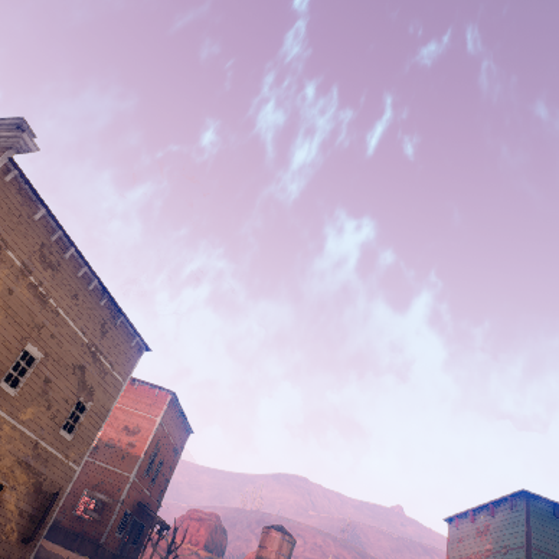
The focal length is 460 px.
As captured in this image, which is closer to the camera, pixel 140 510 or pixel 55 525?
pixel 55 525

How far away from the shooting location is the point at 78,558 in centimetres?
2471

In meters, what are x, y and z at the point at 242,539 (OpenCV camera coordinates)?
(-6.75, 43.26, 82.04)

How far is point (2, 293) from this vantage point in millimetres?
15089

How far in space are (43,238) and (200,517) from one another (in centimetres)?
5834

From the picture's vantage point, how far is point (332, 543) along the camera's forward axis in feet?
268

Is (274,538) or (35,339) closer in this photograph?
(35,339)

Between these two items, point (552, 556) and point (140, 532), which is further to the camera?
point (140, 532)

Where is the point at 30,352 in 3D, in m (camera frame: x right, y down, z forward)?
(-9.25, 2.63, 16.64)

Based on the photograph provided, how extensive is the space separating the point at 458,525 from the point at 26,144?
94.3ft

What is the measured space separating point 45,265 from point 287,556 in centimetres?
2842

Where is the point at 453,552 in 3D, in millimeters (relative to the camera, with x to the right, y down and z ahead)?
(9184, 14564, 27428)

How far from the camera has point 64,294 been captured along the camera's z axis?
17.8 metres

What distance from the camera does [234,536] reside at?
8338 centimetres

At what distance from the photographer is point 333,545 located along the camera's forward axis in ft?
267

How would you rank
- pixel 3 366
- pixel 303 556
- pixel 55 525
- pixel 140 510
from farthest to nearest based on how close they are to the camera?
pixel 303 556 → pixel 140 510 → pixel 55 525 → pixel 3 366

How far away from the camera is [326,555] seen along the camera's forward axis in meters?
78.5

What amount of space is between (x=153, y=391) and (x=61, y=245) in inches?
802

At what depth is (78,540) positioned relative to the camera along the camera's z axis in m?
27.7

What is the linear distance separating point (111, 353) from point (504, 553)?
775 inches

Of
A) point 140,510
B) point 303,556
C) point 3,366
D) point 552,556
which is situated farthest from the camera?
point 303,556

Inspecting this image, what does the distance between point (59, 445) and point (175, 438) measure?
2012 centimetres

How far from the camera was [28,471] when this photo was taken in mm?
17358
